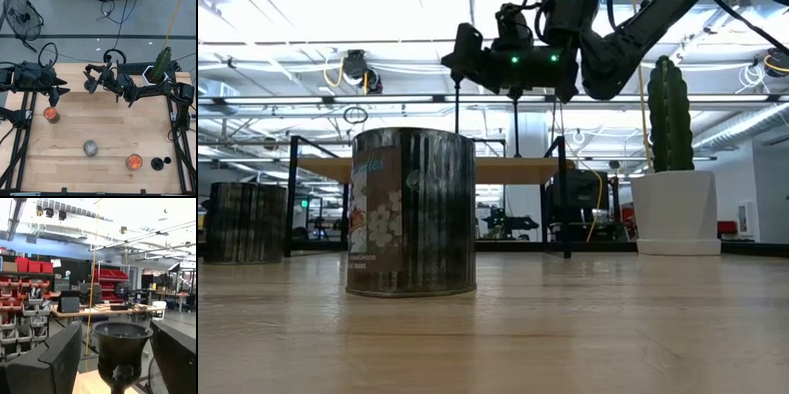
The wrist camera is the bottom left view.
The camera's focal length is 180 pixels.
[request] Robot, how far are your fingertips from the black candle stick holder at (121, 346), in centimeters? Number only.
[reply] 1.3
